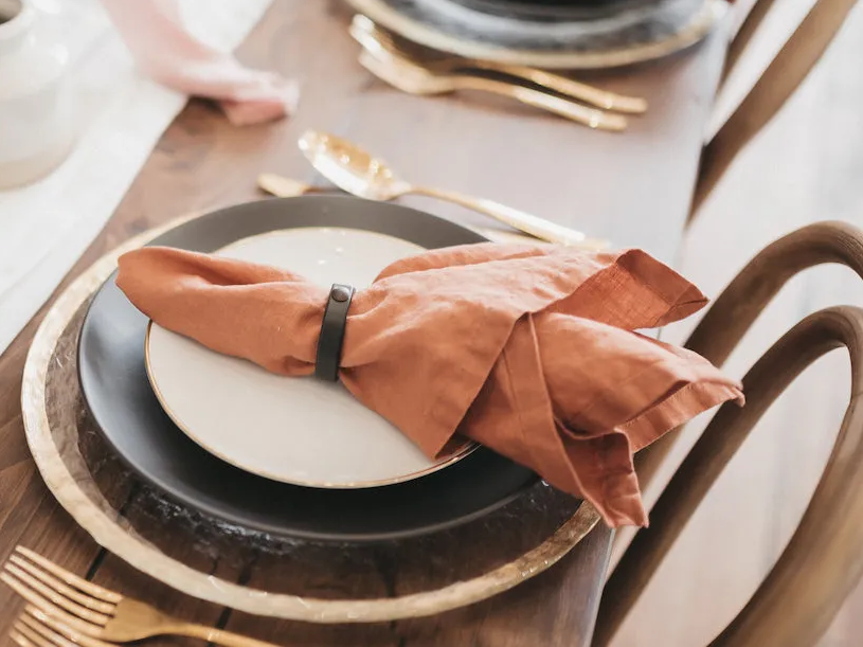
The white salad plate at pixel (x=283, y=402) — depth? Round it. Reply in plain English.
The white salad plate at pixel (x=283, y=402) is at a depth of 0.99 metres.
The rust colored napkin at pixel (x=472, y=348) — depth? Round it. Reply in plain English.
The rust colored napkin at pixel (x=472, y=348) is at a depth of 0.96 metres.
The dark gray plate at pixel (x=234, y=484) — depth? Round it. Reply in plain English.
The dark gray plate at pixel (x=234, y=484) is at a depth of 0.96 metres.
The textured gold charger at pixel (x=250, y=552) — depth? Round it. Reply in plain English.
The textured gold charger at pixel (x=250, y=552) is at a depth of 0.94 metres.
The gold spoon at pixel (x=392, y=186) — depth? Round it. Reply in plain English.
The gold spoon at pixel (x=392, y=186) is at a depth of 1.21 metres.
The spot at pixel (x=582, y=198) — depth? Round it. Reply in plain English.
The spot at pixel (x=582, y=198) is at a depth of 1.24 metres.
